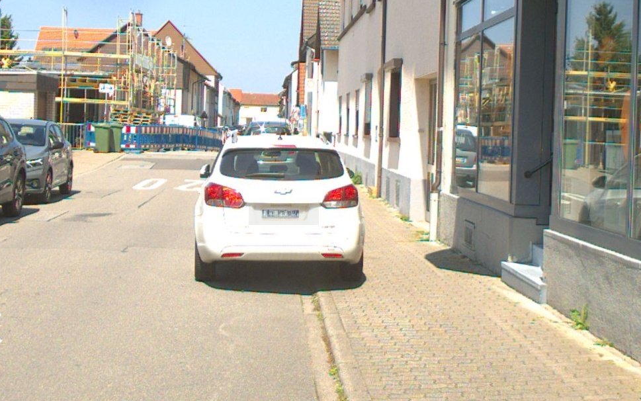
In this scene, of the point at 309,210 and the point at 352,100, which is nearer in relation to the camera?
the point at 309,210

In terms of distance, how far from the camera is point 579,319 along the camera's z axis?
28.5ft

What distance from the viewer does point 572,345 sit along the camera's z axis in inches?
307

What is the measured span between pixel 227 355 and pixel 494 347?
6.40 feet

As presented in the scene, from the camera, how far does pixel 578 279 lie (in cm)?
877

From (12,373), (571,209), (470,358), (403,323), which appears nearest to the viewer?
(12,373)

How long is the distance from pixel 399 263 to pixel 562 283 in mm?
3869

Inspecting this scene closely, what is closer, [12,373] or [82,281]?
[12,373]

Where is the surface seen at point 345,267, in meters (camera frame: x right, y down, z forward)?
(0.25, 0.65, 10.95)

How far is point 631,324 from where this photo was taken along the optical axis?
7563 millimetres

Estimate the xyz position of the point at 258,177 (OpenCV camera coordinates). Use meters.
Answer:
(-0.62, -0.22, 10.56)

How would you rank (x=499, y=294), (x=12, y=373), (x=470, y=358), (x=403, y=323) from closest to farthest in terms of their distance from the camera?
(x=12, y=373), (x=470, y=358), (x=403, y=323), (x=499, y=294)

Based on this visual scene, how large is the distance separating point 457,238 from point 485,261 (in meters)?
1.93

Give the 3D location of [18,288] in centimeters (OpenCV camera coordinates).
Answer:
(-289, 81, 1023)

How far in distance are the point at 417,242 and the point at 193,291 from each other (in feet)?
18.6

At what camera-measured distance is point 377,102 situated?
83.3 feet

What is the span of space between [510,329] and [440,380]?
5.97 feet

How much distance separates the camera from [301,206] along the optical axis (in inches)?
417

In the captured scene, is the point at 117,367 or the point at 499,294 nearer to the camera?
the point at 117,367

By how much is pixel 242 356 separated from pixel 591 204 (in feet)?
11.8

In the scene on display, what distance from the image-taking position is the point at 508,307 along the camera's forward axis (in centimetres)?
949

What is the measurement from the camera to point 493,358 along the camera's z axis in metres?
7.43

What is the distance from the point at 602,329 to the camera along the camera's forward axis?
8.18 meters
